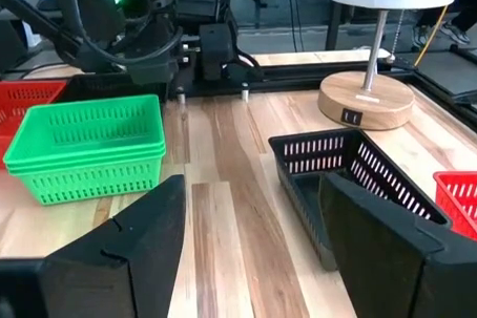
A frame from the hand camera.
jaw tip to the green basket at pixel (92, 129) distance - 39 cm.
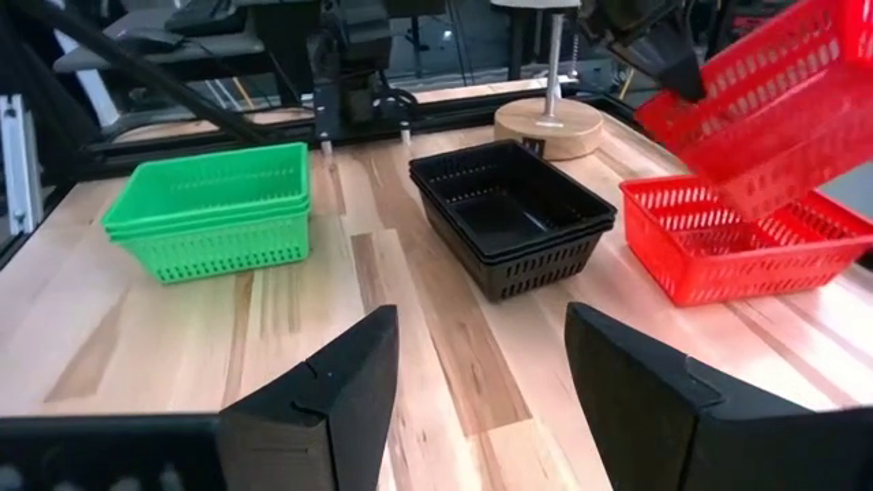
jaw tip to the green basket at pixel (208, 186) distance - 41 cm.
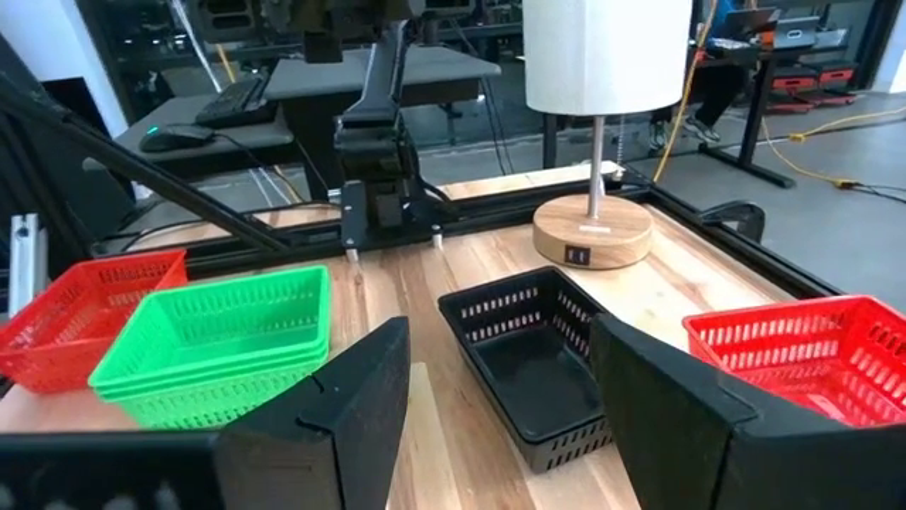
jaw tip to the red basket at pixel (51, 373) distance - 44 cm.
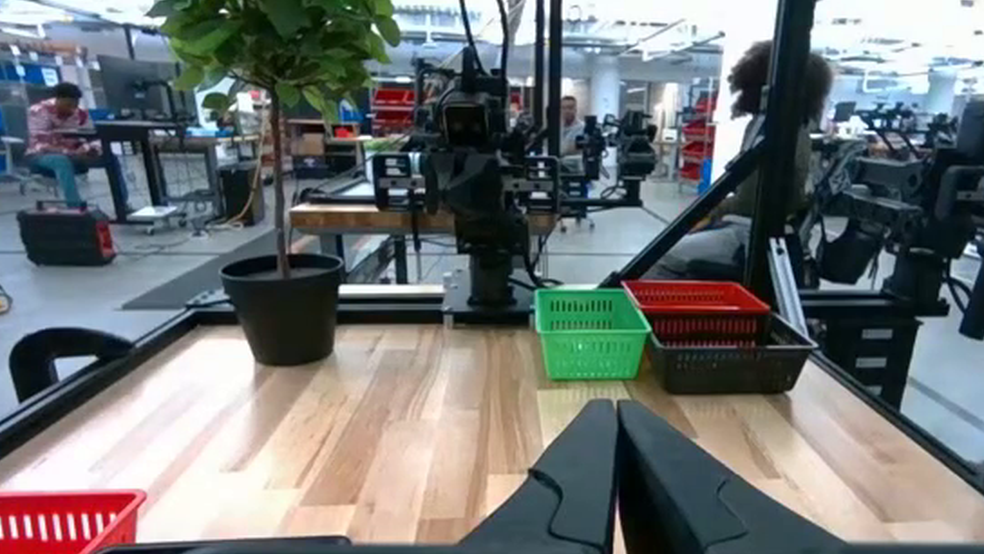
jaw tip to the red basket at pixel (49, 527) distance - 39 cm.
